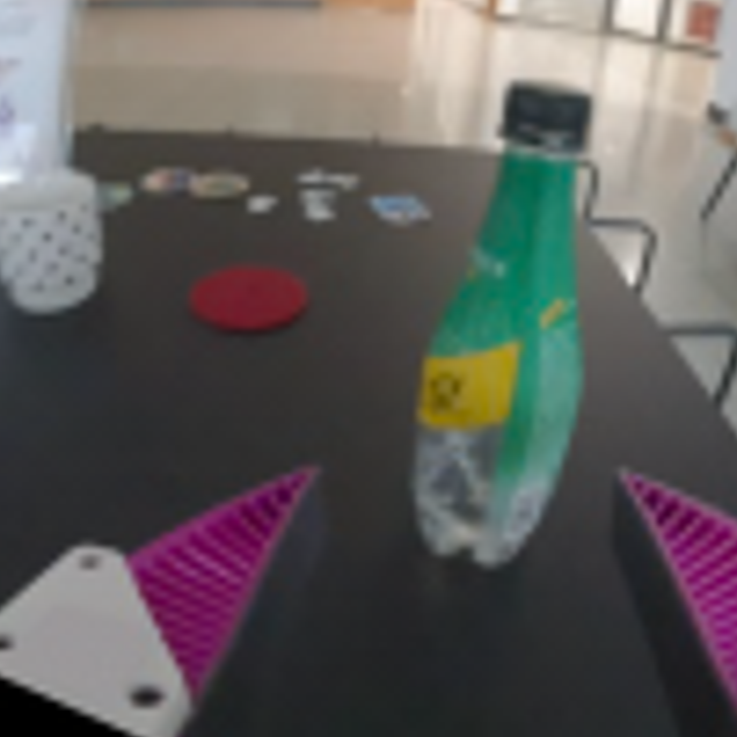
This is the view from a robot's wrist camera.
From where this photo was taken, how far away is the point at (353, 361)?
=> It's about 426 millimetres away.
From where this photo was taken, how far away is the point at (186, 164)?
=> It's about 712 millimetres away.
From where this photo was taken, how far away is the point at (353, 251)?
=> It's about 559 millimetres away.
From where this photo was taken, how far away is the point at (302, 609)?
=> It's about 267 millimetres away.
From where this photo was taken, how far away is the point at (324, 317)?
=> It's about 467 millimetres away.
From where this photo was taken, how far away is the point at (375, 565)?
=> It's about 290 millimetres away.
